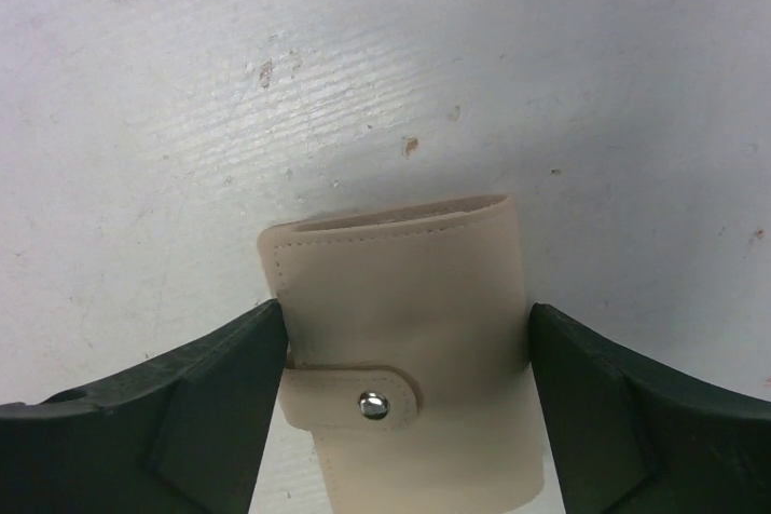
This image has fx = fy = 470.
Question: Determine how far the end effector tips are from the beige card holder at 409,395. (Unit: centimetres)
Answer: 2.7 cm.

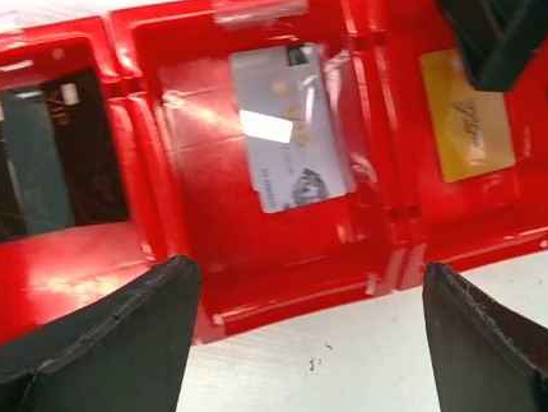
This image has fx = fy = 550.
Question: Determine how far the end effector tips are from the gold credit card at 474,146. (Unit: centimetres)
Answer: 23.7 cm.

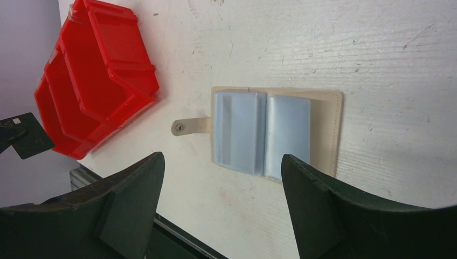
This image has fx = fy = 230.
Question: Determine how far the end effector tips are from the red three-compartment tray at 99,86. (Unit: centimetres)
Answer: 35.5 cm.

